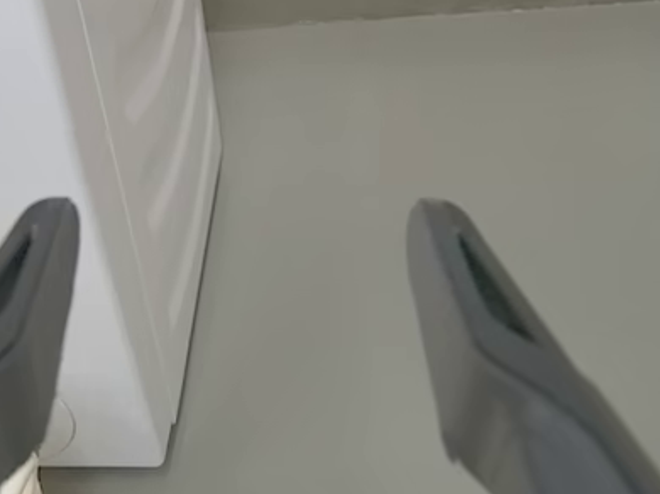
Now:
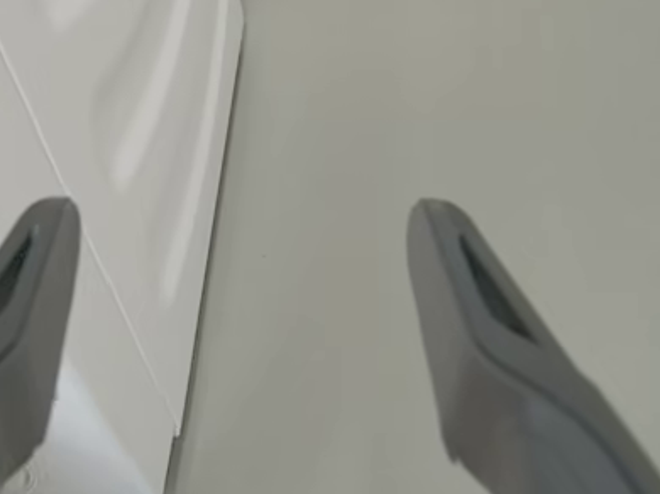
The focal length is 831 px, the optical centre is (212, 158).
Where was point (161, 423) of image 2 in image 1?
[165, 411]
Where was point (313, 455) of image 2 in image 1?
[272, 440]
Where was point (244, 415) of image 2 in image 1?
[222, 415]
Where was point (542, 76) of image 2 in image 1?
[443, 194]
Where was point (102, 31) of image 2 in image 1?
[147, 132]
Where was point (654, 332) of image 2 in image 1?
hidden
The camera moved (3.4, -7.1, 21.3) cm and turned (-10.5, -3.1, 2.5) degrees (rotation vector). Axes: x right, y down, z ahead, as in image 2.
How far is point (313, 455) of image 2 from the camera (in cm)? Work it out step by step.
In image 1: (272, 440)
Lens distortion: small
Corrected for the turn = (272, 440) rotated by (10.5, 3.1, -2.5) degrees = (323, 276)
Disparity in y = 276 - 455 = -179 px
Pixels from centre = 276 - 158 = 118 px
Depth = (focal length * move down - pixels from centre * move ahead) / disparity = (831 * (-7.1) - 118 * 21.3) / (-179) = (-5900.1 - 2513.4) / (-179) = -8413.5 / (-179) = 47.0 cm
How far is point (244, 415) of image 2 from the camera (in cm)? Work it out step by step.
In image 1: (222, 415)
Lens distortion: small
Corrected for the turn = (222, 415) rotated by (10.5, 3.1, -2.5) degrees = (273, 254)
Disparity in y = 254 - 415 = -161 px
Pixels from centre = 254 - 158 = 96 px
Depth = (focal length * move down - pixels from centre * move ahead) / disparity = (831 * (-7.1) - 96 * 21.3) / (-161) = (-5900.1 - 2044.8) / (-161) = -7944.9 / (-161) = 49.3 cm
